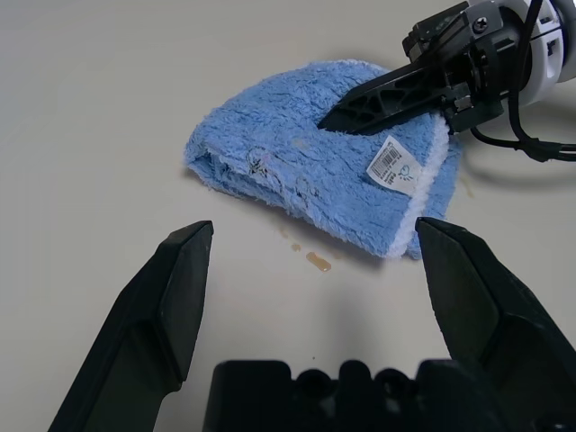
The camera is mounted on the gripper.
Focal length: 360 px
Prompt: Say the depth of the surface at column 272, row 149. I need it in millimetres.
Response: 203 mm

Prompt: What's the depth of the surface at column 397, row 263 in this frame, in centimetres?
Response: 20.2 cm

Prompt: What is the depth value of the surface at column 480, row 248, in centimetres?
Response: 9.0 cm

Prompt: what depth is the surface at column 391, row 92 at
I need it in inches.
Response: 8.4 in

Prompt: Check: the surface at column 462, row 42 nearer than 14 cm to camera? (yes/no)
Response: no

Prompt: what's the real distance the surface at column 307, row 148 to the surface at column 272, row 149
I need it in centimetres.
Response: 2.1 cm

